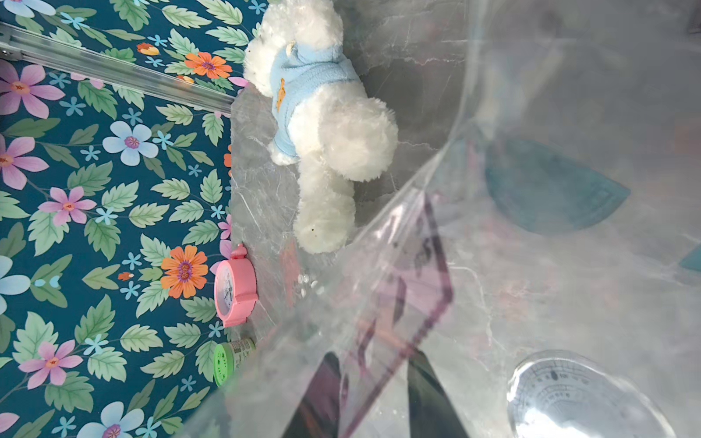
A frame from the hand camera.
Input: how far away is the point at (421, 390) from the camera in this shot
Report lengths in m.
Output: 0.077
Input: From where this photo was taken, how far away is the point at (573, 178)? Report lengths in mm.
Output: 206
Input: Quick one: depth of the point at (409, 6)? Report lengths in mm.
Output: 321
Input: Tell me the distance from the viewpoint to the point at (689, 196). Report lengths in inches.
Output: 6.4
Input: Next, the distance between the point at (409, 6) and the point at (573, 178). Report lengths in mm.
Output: 250
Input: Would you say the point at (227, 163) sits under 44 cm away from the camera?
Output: nope
